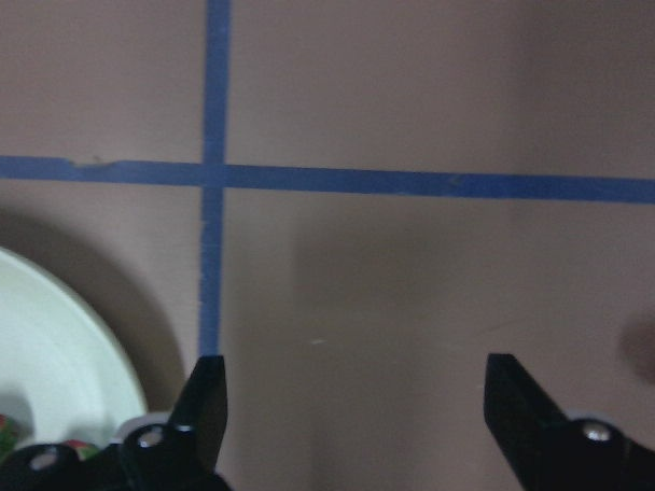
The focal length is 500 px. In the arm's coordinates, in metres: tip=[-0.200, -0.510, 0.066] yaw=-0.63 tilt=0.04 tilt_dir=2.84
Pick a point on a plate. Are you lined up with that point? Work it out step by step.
Plate: pixel (47, 366)
Where the gripper would land: (353, 312)
Offset right in the picture ~ -0.139 m
Offset up in the picture ~ -0.023 m
Picture right, in the arm's axes = (cos(yaw), sin(yaw)) = (cos(-0.63), sin(-0.63)) = (0.808, -0.589)
Picture up, in the arm's axes = (-sin(yaw), cos(yaw)) = (0.589, 0.808)
Move = offset right * picture right + offset up * picture up = -0.139 * (0.808, -0.589) + (-0.023) * (0.589, 0.808) = (-0.126, 0.063) m
Target = tip + move = (-0.200, -0.510) + (-0.126, 0.063) = (-0.326, -0.447) m
Distance to move = sqrt((-0.126)**2 + 0.063**2) = 0.141 m
Lined up (within 0.02 m)? 0.141 >= 0.02, so no
